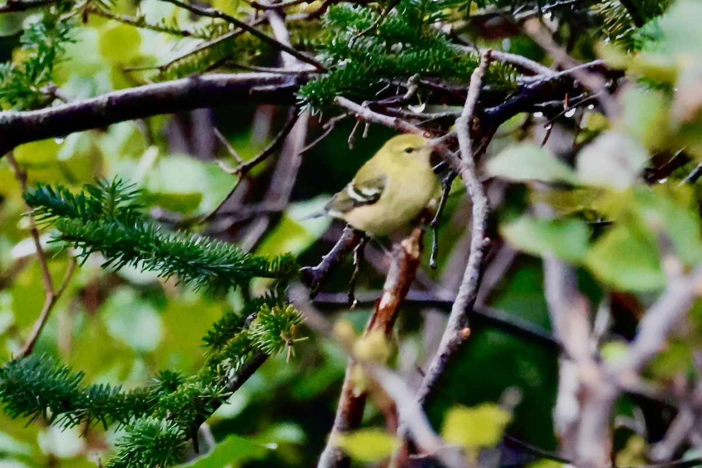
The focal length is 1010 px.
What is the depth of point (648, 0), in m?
0.781
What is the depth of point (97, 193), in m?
0.794
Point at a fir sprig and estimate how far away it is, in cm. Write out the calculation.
Pixel: (145, 239)
Edges: (25, 197), (291, 277)
Size in the image = √((291 − 25)² + (277 − 197)²) = 278 px
Actual size ≈ 21.0 cm
Depth = focal length × actual size / size in the image = 1010 × 21.0 / 278 = 76.3 cm
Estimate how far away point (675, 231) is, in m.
0.488
